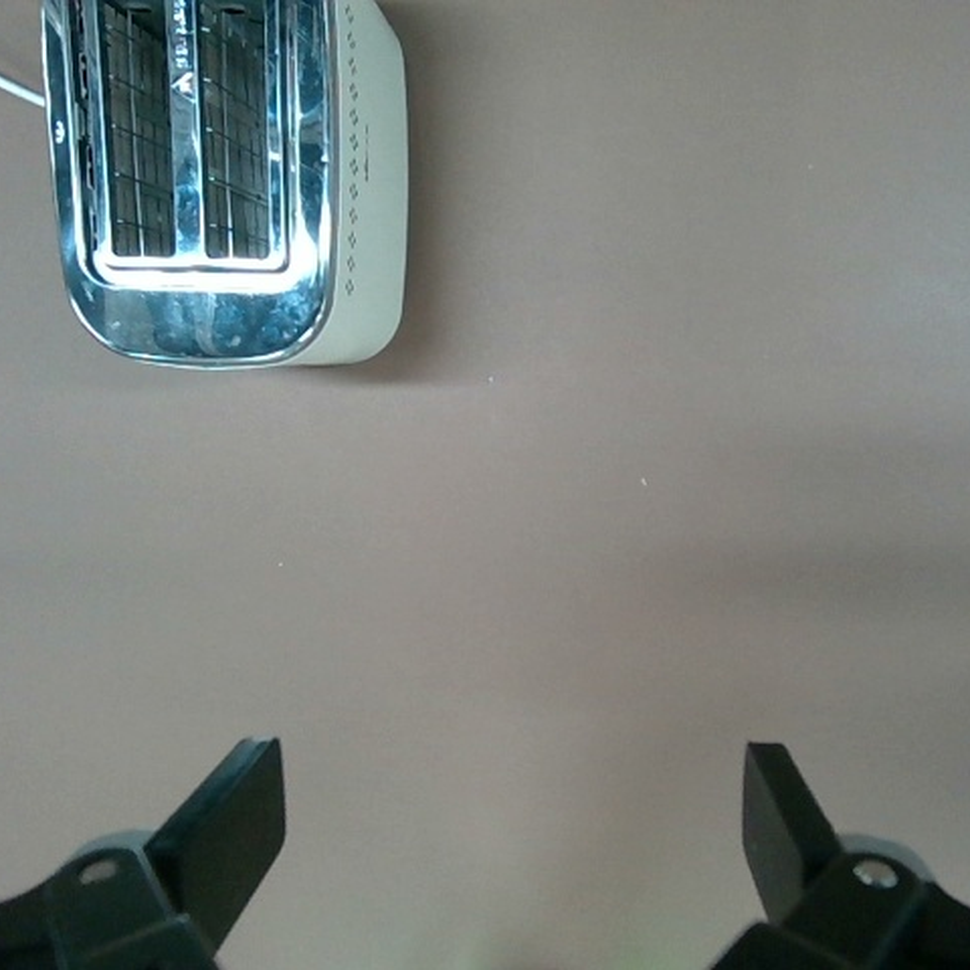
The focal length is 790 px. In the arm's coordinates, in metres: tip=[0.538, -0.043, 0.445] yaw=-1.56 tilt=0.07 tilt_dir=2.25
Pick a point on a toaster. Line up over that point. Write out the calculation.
Toaster: pixel (229, 136)
Where the gripper would land: (581, 498)
Error right in the picture ≈ -0.196 m
Error up in the picture ≈ 0.232 m
Picture right, in the arm's axes = (cos(yaw), sin(yaw)) = (cos(-1.56), sin(-1.56)) = (0.011, -1.000)
Picture up, in the arm's axes = (-sin(yaw), cos(yaw)) = (1.000, 0.011)
Move = error right × picture right + error up × picture up = -0.196 × (0.011, -1.000) + 0.232 × (1.000, 0.011) = (0.230, 0.199) m
New position = tip + move = (0.538, -0.043) + (0.230, 0.199) = (0.768, 0.156) m
Distance to move = √(0.230² + 0.199²) = 0.304 m
Lined up to begin with (within 0.02 m)? 0.304 ≥ 0.02, so no
